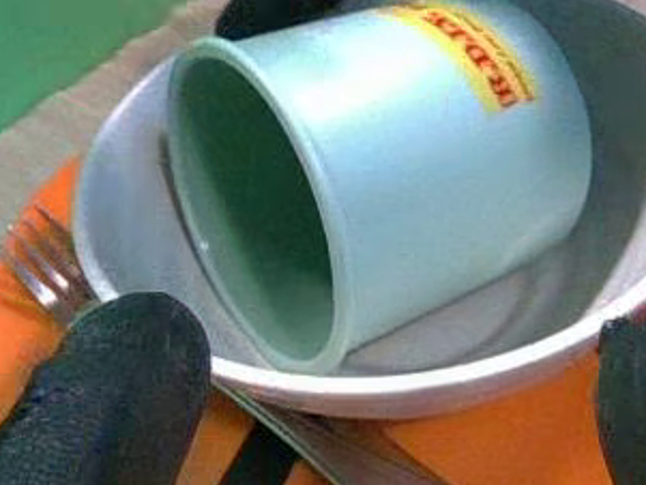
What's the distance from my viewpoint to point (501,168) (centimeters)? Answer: 20.0
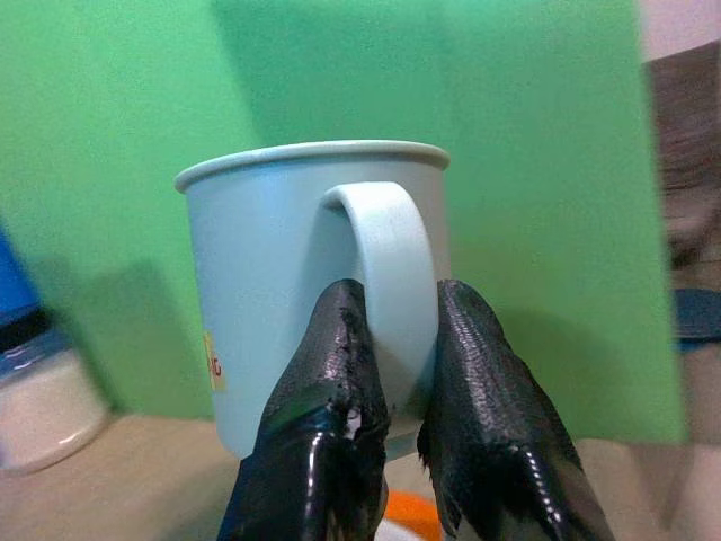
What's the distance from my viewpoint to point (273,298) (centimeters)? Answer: 11.5
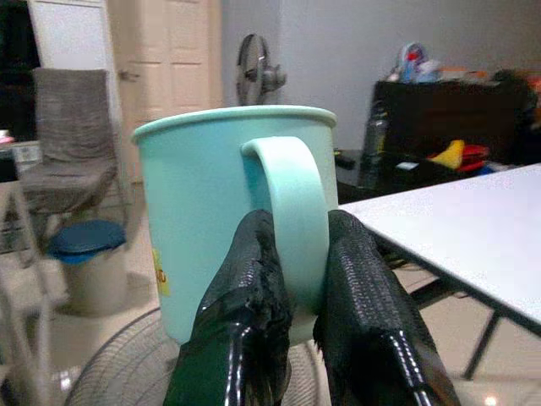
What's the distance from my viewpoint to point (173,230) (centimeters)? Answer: 11.9
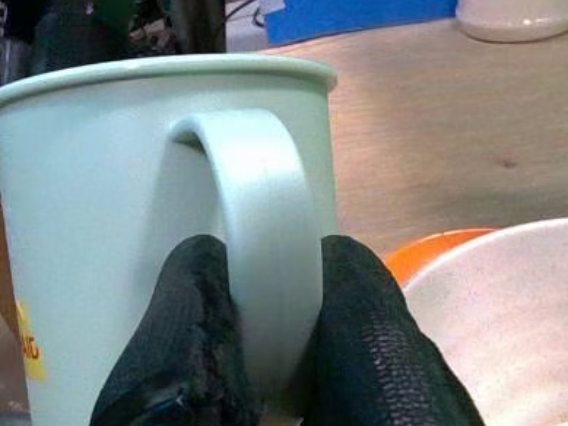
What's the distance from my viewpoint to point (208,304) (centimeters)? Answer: 6.7
